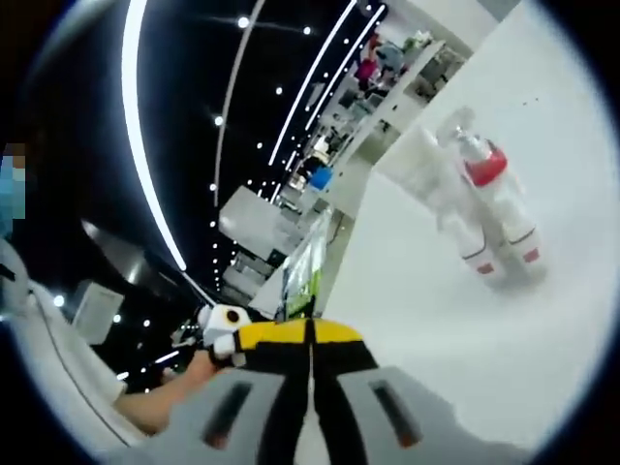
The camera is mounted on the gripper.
The table near (426,320) to the point at (302,73), how far? No need to be exact. Looks like 5.2m.
The point at (231,216) to the point at (344,296), how far? No need to be exact. Looks like 4.5m.
The point at (331,143) to the point at (232,76), how far? No need to be exact. Looks like 3.8m.
The point at (462,119) to the point at (264,254), how far? No need to be exact. Looks like 5.0m.
I'd like the distance from the camera to the table near (426,320). No need to be exact. Close to 0.2m.
Compute the depth of the point at (264,254) in camera coordinates. No need to be exact. 4.9m from the camera.
